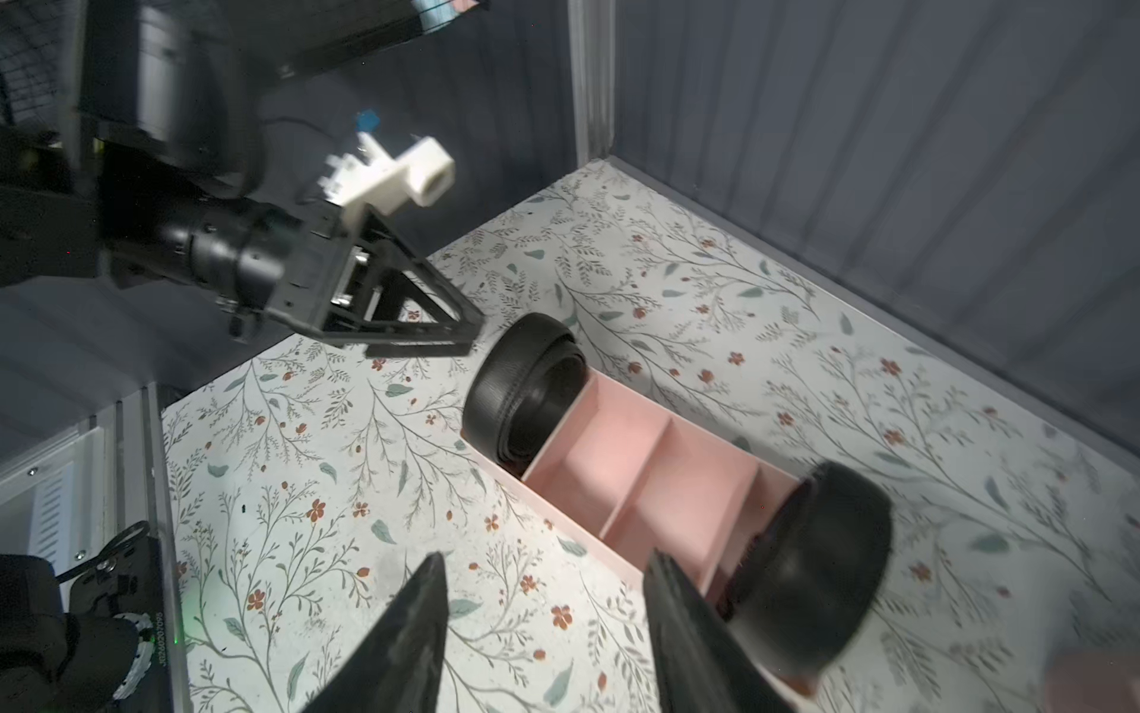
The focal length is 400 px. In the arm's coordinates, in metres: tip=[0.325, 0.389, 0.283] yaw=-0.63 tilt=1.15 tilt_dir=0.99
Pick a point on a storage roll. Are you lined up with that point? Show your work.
Storage roll: at (494, 387)
Going straight down, the gripper lands at: (589, 660)
Gap right in the image ~ -0.059 m
Gap up in the image ~ 0.145 m
Image right, in the arm's axes = (cos(yaw), sin(yaw)) = (cos(-0.63), sin(-0.63)) = (0.808, -0.589)
Image up, in the arm's axes = (-sin(yaw), cos(yaw)) = (0.589, 0.808)
Move = gap right * image right + gap up * image up = -0.059 * (0.808, -0.589) + 0.145 * (0.589, 0.808) = (0.038, 0.152) m
Target = tip + move = (0.325, 0.389) + (0.038, 0.152) = (0.363, 0.541) m
Length of the move = sqrt(0.038**2 + 0.152**2) = 0.157 m
Lined up (within 0.02 m)? 0.157 >= 0.02, so no
